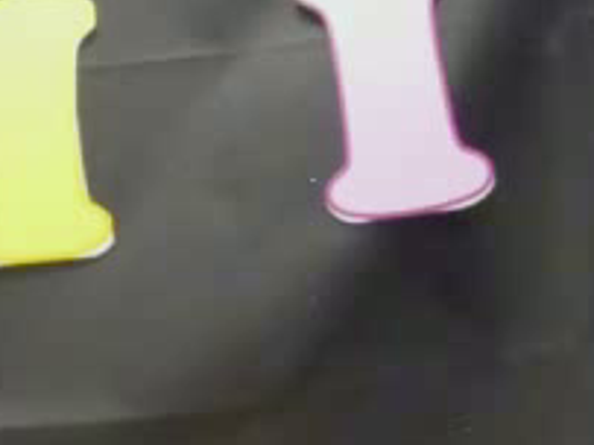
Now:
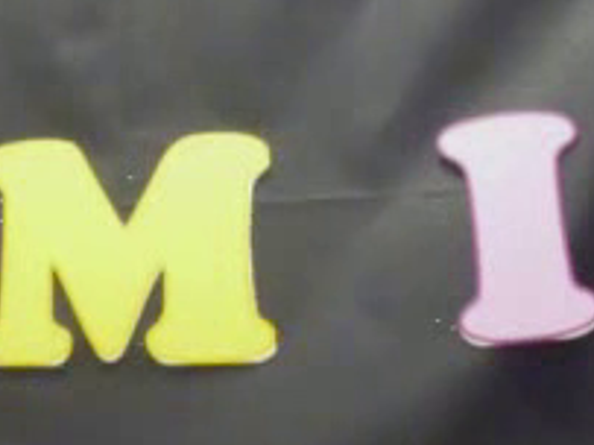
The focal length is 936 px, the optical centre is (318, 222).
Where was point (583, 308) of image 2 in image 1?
[471, 174]
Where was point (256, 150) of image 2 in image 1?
[79, 9]
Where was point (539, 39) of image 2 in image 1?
out of view
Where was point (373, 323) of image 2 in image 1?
[225, 202]
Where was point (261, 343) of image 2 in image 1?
[96, 234]
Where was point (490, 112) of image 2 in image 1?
out of view
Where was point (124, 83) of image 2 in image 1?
out of view
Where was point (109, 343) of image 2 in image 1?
out of view
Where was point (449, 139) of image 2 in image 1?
out of view
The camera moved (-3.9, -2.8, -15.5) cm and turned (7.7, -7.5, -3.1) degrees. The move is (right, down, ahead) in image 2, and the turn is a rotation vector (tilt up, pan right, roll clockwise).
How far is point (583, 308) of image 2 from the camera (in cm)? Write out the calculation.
Match in image 1: (471, 174)
Lens distortion: too large to triangulate
Depth ≈ 108.2 cm
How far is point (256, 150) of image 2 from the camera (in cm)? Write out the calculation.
Match in image 1: (79, 9)
Lens distortion: too large to triangulate
Depth ≈ 113.4 cm
